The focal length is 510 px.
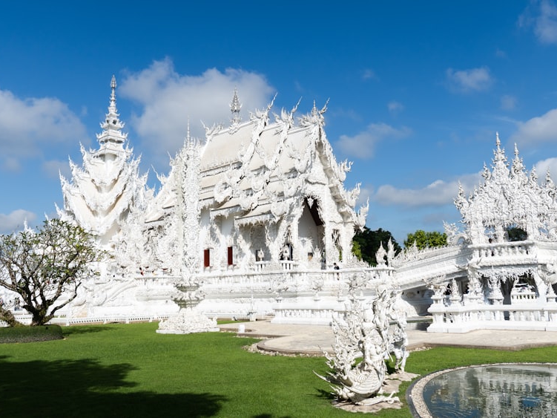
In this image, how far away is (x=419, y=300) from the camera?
74.7 ft

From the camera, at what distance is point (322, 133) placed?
29073mm

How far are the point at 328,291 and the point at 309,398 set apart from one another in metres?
17.0

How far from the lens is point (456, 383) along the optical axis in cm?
747

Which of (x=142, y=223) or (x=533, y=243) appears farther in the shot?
(x=142, y=223)

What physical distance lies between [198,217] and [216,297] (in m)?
6.43

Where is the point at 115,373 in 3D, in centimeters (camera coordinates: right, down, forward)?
(-274, 277, 865)

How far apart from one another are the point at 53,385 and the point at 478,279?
16371 mm

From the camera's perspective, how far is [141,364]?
958cm

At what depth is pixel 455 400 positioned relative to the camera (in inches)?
255

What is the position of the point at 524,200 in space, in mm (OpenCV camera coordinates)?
(10373, -345, 21666)

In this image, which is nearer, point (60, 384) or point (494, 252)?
point (60, 384)

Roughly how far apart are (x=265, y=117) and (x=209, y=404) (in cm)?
2798

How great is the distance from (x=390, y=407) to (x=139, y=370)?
4.81 metres

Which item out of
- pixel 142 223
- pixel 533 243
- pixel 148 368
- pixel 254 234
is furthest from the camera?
pixel 142 223

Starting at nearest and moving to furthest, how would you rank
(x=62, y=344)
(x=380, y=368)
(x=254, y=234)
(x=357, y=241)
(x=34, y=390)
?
(x=380, y=368) < (x=34, y=390) < (x=62, y=344) < (x=254, y=234) < (x=357, y=241)

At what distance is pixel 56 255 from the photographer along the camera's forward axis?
15.6m

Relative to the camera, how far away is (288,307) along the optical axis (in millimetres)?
18062

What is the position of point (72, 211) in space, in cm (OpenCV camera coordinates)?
(-1530, 22, 3822)

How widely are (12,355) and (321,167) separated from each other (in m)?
21.2

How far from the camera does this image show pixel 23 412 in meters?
6.06

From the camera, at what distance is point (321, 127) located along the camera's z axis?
1142 inches

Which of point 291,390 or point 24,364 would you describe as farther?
point 24,364
